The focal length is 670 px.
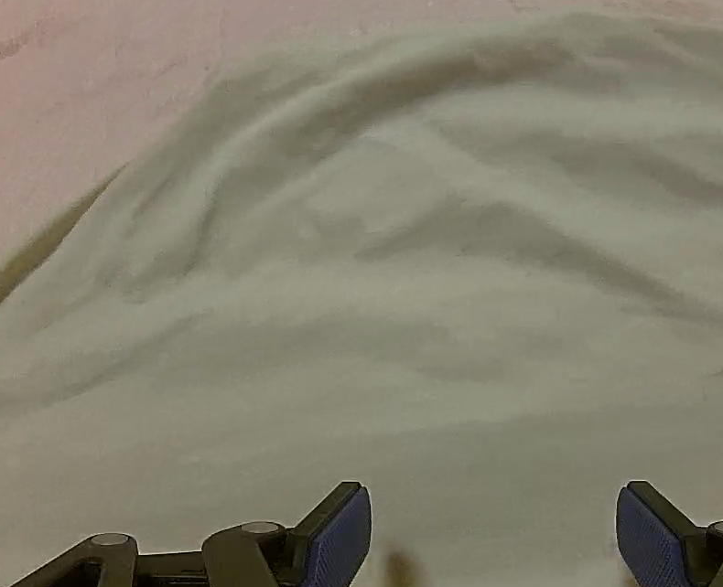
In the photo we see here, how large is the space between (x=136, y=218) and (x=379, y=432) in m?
0.148

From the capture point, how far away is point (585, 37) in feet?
0.871

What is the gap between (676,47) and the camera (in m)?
0.258

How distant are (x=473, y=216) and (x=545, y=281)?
0.118ft

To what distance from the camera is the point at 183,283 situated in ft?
0.851

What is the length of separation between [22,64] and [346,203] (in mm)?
298

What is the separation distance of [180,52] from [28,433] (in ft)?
0.716

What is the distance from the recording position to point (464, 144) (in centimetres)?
25.3

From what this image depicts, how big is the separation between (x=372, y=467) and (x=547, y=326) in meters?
0.073

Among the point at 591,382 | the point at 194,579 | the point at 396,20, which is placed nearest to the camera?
the point at 194,579

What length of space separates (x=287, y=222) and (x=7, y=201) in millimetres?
187

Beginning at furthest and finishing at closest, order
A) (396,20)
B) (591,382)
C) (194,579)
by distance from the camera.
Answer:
(396,20) > (591,382) > (194,579)

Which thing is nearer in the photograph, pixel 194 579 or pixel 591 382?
pixel 194 579

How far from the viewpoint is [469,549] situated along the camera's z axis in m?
0.190

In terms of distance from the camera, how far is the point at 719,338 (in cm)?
19.9

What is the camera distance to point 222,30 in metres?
0.355

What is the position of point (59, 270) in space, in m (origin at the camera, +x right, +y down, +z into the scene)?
(-0.137, -0.012, 0.286)

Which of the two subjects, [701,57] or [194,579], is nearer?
[194,579]

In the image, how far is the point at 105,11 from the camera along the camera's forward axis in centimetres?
40.3

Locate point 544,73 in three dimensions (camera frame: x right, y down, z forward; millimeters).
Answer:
(72, -90, 258)

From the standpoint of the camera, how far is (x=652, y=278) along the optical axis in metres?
0.215

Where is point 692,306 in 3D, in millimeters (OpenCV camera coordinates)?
(109, 4, 207)

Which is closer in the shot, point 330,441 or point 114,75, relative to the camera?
point 330,441
